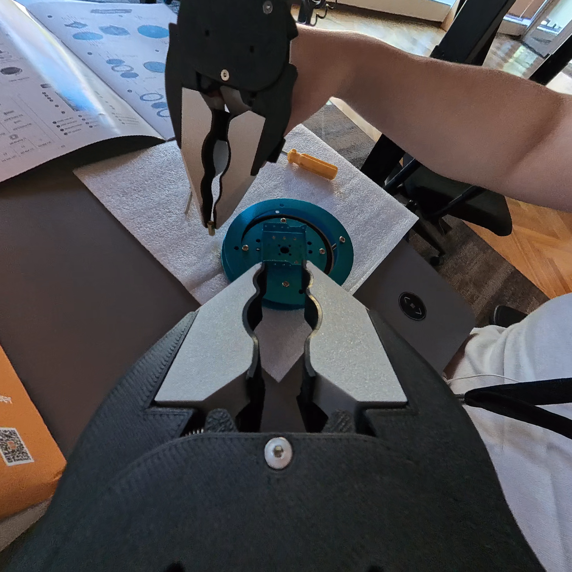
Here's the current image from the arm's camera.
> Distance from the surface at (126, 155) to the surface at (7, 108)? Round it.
10 centimetres
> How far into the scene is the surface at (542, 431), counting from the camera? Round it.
17 centimetres
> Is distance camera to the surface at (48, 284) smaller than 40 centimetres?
Yes
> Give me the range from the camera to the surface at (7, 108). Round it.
23 centimetres
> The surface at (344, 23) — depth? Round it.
319 centimetres
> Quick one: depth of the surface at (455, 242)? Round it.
157 centimetres
